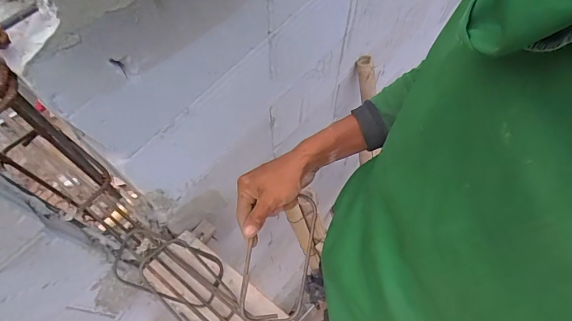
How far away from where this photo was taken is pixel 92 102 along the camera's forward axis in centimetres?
41.5

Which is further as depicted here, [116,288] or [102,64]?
[116,288]

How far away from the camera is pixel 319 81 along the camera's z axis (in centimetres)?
91.3

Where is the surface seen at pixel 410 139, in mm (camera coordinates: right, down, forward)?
(111, -18, 319)

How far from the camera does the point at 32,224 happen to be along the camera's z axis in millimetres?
451

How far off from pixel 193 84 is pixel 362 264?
1.094ft

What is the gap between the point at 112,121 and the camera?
454 mm

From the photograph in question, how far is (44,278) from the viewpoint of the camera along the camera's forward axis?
1.745ft

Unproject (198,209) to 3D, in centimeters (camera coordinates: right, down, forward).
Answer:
(-18.5, 10.7, 80.0)

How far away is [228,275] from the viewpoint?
73.8 centimetres

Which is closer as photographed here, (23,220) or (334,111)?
(23,220)

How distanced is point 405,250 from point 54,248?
458mm

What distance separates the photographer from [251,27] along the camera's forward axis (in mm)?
564

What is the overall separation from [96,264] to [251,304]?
28.4cm

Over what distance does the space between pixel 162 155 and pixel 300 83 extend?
0.377m

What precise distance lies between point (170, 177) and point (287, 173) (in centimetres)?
23.7

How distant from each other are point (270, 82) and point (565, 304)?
0.611 metres

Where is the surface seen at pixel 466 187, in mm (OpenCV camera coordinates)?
(122, 18, 240)

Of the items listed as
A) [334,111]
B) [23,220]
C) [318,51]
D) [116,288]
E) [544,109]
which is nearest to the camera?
[544,109]

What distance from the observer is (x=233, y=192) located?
2.881 ft

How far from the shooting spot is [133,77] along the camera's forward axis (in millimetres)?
439

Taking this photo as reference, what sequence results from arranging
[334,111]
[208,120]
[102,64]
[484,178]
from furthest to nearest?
[334,111] > [208,120] > [102,64] > [484,178]

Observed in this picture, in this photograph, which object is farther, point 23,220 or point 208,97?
point 208,97
